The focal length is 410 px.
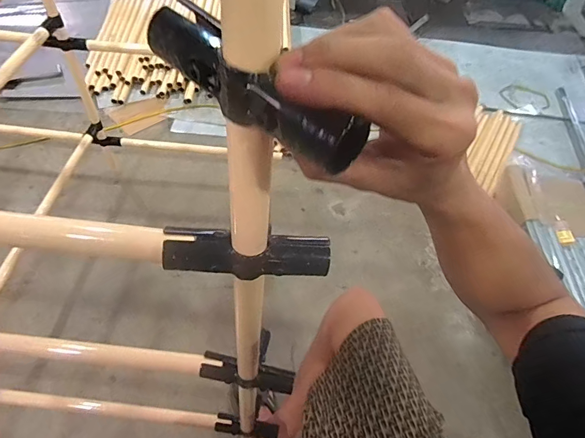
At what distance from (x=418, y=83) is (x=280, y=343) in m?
1.04

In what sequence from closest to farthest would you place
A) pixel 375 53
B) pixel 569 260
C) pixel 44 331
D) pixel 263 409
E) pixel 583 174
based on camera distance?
pixel 375 53 → pixel 263 409 → pixel 44 331 → pixel 569 260 → pixel 583 174

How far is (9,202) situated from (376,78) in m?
1.52

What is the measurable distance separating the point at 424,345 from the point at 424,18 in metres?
1.68

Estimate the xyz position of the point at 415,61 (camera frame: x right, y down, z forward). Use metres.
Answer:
(0.054, -0.069, 0.179)

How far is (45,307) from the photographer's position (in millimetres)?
1154

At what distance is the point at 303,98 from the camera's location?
0.575 ft

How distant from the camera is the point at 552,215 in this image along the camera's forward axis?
4.459 ft

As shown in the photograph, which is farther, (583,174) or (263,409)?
(583,174)

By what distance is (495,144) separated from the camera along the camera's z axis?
5.445 feet

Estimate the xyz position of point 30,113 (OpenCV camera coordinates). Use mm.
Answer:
(-1069, -431, 1661)

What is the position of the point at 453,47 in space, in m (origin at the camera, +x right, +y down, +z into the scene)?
(0.791, -0.844, 2.002)

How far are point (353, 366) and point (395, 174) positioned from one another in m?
0.52

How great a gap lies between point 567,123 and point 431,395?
55.80 inches

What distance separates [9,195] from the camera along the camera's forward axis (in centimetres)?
137.2

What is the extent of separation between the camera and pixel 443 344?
3.795 ft

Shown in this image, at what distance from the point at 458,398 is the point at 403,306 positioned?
28.1cm

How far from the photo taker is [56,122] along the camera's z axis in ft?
5.39

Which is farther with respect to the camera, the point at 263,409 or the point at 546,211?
the point at 546,211

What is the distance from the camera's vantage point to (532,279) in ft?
1.18

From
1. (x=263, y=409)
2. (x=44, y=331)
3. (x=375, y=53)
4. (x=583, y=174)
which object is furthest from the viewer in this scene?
(x=583, y=174)

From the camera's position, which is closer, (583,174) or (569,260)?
(569,260)

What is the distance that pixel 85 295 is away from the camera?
117.4 cm
